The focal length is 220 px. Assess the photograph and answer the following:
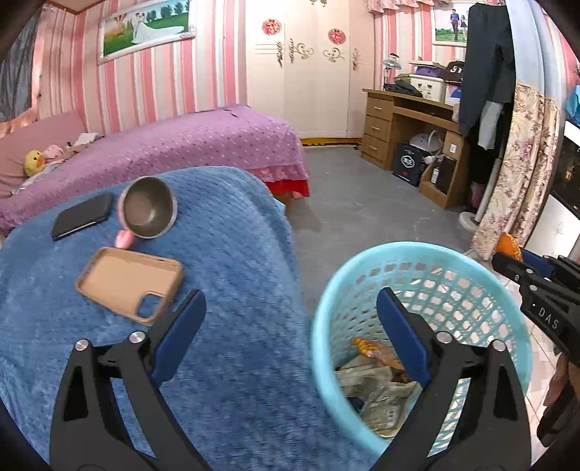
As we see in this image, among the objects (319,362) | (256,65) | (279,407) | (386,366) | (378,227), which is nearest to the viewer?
(279,407)

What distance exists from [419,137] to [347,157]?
2.493 feet

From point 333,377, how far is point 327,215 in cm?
113.4

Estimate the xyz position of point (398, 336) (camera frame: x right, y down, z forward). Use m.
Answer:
(0.046, 0.045, 0.080)

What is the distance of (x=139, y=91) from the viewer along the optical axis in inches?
73.44

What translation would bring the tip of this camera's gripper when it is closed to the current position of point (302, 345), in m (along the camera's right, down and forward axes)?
(0.010, 0.054, 0.026)

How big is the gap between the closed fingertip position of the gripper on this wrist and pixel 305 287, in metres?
0.71

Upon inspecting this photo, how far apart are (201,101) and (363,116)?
200.9 centimetres

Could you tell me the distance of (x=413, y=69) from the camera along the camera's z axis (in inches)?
60.48

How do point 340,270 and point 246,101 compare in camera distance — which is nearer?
point 340,270

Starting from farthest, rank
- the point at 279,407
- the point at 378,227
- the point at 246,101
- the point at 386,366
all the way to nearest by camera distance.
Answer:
the point at 246,101 > the point at 378,227 > the point at 386,366 > the point at 279,407

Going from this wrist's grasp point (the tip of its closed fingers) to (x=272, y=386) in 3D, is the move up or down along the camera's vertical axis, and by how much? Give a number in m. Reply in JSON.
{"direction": "down", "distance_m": 0.068}

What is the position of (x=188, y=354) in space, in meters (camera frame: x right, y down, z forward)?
(-0.075, 0.092, 0.136)

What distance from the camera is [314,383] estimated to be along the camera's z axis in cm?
12.8

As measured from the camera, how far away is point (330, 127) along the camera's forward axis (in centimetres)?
238.9

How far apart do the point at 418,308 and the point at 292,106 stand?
2349mm

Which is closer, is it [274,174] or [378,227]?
[274,174]

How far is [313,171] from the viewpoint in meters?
1.78

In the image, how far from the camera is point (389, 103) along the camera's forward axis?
155.0 centimetres

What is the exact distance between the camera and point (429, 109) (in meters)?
1.28

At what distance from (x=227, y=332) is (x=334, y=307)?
92 mm

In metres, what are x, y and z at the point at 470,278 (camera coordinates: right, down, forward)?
(0.228, 0.061, 0.209)

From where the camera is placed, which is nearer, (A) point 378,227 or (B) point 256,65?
(A) point 378,227

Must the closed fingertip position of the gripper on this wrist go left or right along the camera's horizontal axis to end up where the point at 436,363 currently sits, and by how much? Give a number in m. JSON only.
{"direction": "right", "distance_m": 0.050}

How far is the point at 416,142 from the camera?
63.15 inches

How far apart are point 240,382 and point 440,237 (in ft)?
4.21

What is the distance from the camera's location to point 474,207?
123.5 centimetres
